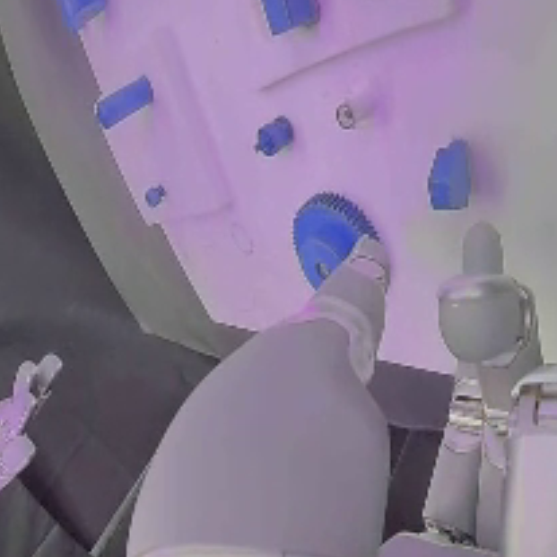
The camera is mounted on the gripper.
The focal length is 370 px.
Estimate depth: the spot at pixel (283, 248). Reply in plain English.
Measured from the camera, the spot at pixel (283, 248) is 26.3 cm away.
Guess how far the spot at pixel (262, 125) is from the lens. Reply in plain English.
The spot at pixel (262, 125) has a depth from the camera of 21.5 cm.
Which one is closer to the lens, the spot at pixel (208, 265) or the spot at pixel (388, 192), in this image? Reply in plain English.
In the comparison between the spot at pixel (208, 265) and the spot at pixel (388, 192), the closer to the camera is the spot at pixel (388, 192).
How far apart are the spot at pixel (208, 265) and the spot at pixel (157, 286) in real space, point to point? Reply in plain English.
The estimated distance from the spot at pixel (157, 286) to the spot at pixel (208, 265) is 21.3 cm.
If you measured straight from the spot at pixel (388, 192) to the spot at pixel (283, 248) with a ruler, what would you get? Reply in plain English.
Taking depth into account, the spot at pixel (388, 192) and the spot at pixel (283, 248) are 10.4 cm apart.
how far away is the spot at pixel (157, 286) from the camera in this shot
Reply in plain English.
The camera is separated from the spot at pixel (157, 286) by 54.5 cm.
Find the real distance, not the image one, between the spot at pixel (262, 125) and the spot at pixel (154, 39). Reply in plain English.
The direct distance between the spot at pixel (262, 125) and the spot at pixel (154, 39) works out to 9.5 cm.
